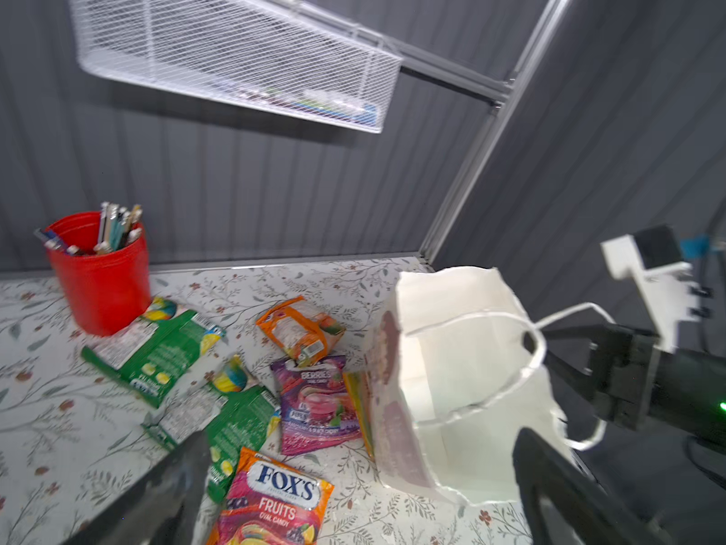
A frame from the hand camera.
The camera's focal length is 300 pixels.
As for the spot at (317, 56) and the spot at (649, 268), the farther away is the spot at (317, 56).
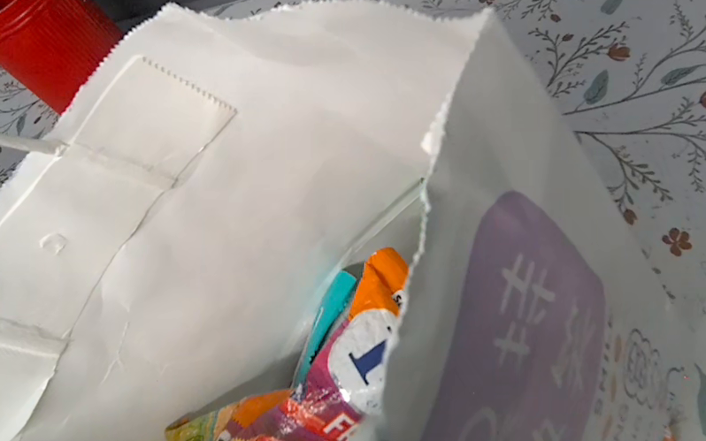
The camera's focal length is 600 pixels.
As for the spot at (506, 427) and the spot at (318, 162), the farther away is the spot at (318, 162).
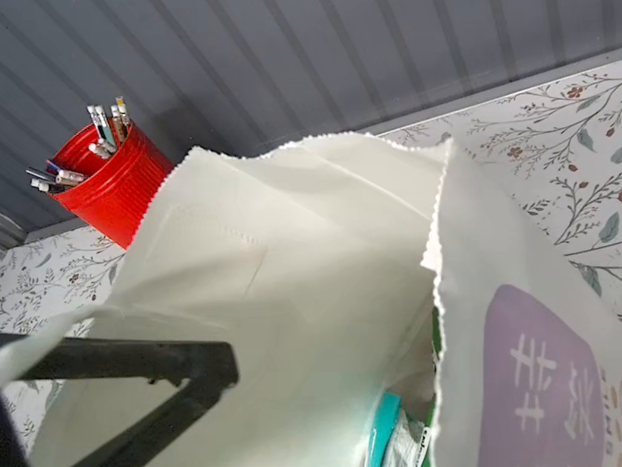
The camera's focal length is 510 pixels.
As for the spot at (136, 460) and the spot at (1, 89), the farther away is the spot at (1, 89).
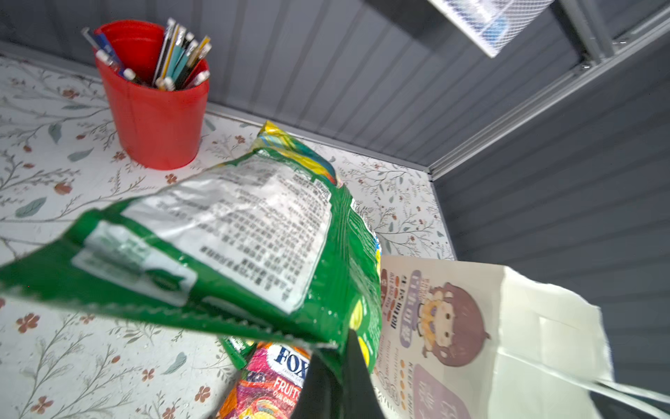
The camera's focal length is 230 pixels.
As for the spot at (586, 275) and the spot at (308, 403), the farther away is the spot at (586, 275).
